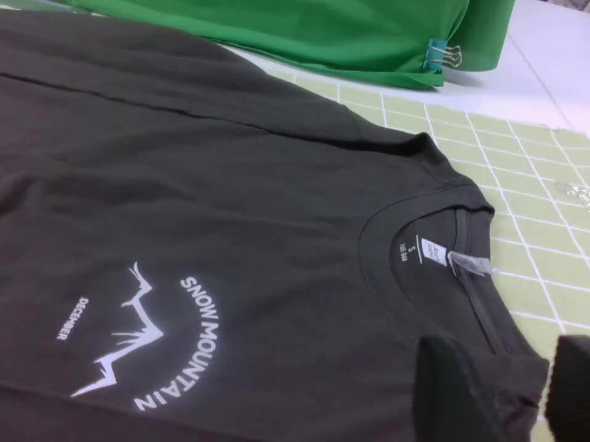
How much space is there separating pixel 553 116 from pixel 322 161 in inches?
13.80

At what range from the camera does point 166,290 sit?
1.030ft

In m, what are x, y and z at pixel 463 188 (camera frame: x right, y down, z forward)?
(0.144, -0.028, 0.474)

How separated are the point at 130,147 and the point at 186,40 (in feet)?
0.585

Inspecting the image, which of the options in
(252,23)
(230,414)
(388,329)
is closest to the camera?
(230,414)

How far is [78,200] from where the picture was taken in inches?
14.00

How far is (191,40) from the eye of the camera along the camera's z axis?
1.800 feet

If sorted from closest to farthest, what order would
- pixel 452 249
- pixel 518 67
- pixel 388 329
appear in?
pixel 388 329 < pixel 452 249 < pixel 518 67

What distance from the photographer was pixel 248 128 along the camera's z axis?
481 millimetres

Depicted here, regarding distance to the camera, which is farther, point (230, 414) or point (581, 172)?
point (581, 172)

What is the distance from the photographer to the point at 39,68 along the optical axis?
0.489 metres

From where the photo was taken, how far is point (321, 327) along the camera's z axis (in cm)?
31.5

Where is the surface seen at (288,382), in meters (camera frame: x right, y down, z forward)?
(-0.003, 0.082, 0.281)

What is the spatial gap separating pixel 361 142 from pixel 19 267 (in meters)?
0.295

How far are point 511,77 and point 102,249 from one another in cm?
62.0

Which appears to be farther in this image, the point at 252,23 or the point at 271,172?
the point at 252,23

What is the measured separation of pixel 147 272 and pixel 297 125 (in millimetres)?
230

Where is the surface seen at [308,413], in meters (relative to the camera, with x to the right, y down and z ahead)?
(0.007, 0.094, 0.269)

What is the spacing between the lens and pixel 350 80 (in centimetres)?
62.9

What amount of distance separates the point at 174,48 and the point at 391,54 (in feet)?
0.807

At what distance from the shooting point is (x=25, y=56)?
1.648ft

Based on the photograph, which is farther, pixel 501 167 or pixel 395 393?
pixel 501 167

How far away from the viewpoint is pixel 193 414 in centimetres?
25.7
